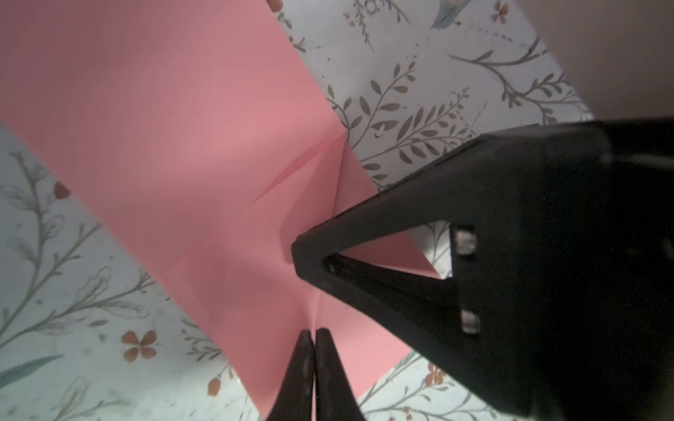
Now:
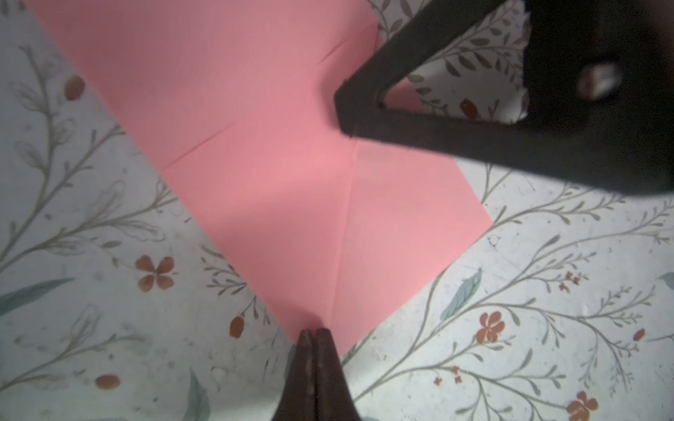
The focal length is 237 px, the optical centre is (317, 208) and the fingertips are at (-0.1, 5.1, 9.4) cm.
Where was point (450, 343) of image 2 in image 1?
[403, 388]
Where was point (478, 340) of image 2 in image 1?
[426, 383]
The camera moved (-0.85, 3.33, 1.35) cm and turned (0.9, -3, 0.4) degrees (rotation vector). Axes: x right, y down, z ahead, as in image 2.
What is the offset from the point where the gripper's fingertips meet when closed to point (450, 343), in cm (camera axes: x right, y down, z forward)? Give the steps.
In image 1: (403, 388)
Lens distortion: small, but non-square pixels can throw off triangulation
Estimated depth ≈ 10.8 cm
Right of the camera ≈ 6.2 cm
Down from the camera ≈ 5.8 cm
From the fingertips = (right, down, depth) - fingertips = (6.2, 5.8, 10.8) - (-0.1, 5.1, 9.4) = (6.3, 0.7, 1.4) cm
If I closed now, would that point be between the fingertips? no
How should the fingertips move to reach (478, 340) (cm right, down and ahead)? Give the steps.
In image 1: (426, 383)
Lens distortion: small
With the camera's turn undone = (426, 383) rotated by (-0.9, 3, -0.4) degrees = (444, 393)
Shift in y = 393 - 340 = 53 px
Pixels from centre = 393 - 208 = 185 px
Depth = (focal length × move down - pixels from centre × move ahead) / shift = (237 × 3.33 - 185 × 1.35) / 53 = (789.21 - 249.75) / 53 = 539.46 / 53 = 10.2 cm
Right of the camera ≈ 7.0 cm
Down from the camera ≈ 5.4 cm
From the fingertips = (right, down, depth) - fingertips = (7.0, 5.4, 10.2) - (-0.1, 5.1, 9.4) = (7.1, 0.3, 0.8) cm
If I closed now, would that point be between the fingertips? no
